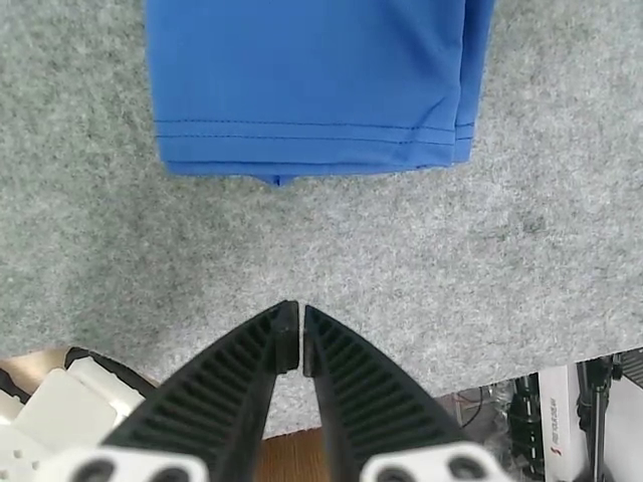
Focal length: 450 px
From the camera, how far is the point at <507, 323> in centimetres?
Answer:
~28.3cm
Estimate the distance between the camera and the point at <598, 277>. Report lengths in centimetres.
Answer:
~28.0cm
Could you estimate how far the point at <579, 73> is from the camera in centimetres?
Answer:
~23.9cm
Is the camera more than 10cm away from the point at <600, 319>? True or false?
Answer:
True
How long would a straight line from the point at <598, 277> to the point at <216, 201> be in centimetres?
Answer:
~23.3cm
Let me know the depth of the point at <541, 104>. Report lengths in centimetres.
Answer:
~24.1cm
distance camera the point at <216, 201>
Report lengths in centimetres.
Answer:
~23.5cm
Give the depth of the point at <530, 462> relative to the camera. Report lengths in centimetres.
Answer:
~125.7cm
